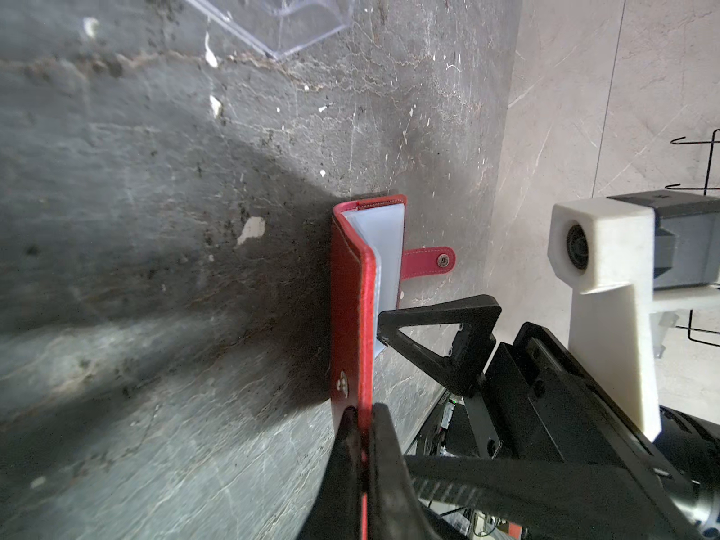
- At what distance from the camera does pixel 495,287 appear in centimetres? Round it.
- I'd say 70 centimeters.
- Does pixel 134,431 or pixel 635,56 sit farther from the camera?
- It would be pixel 635,56.
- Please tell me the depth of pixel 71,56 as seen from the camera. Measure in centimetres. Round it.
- 6 centimeters from the camera.
